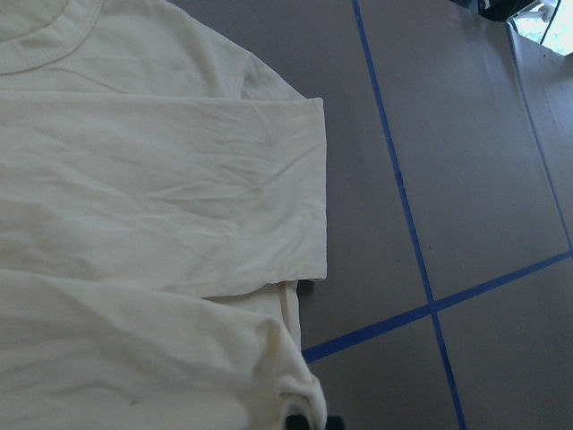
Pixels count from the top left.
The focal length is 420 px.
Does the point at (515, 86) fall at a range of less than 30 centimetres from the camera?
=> No.
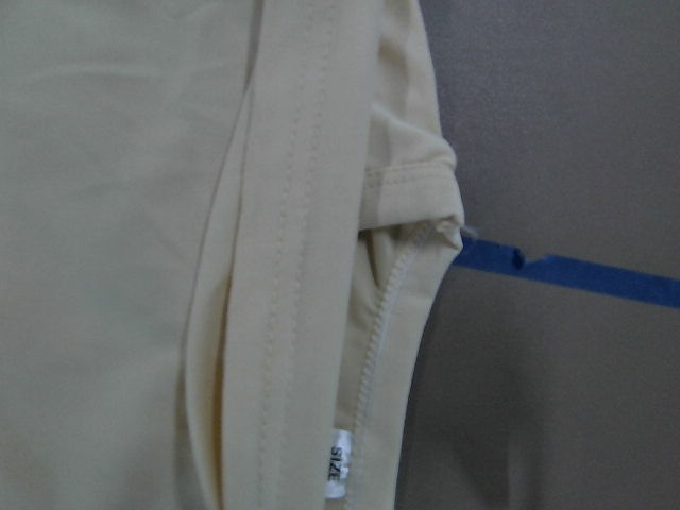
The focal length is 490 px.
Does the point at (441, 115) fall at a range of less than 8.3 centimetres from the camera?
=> No.
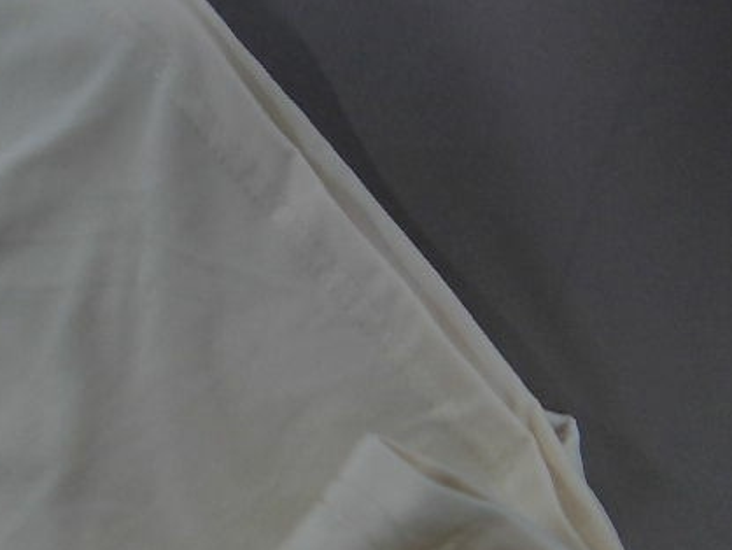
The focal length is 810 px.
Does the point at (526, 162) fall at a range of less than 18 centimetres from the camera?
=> No.
